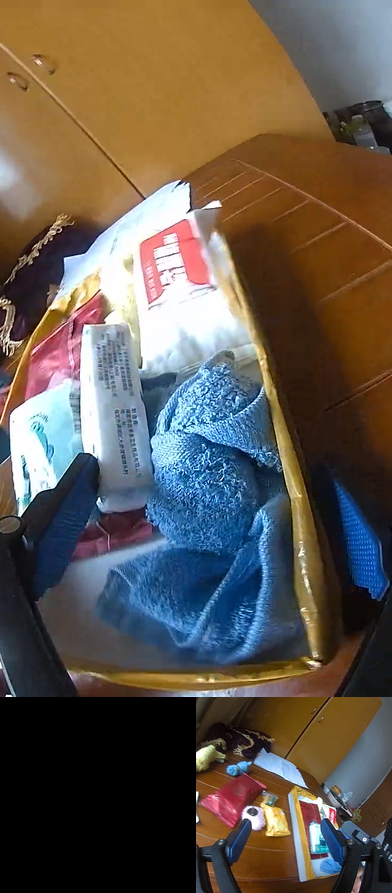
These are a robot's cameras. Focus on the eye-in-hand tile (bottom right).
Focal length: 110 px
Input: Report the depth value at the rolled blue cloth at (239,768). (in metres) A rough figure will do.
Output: Its depth is about 0.28 metres.
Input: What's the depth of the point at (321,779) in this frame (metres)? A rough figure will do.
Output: It's about 0.93 metres away.
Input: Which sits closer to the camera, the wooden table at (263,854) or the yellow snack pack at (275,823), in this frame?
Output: Should be the wooden table.
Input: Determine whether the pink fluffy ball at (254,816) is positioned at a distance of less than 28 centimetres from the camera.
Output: Yes.
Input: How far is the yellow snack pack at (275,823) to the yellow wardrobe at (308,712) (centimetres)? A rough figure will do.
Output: I'd say 68 centimetres.
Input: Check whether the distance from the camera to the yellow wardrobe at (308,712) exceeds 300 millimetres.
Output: Yes.
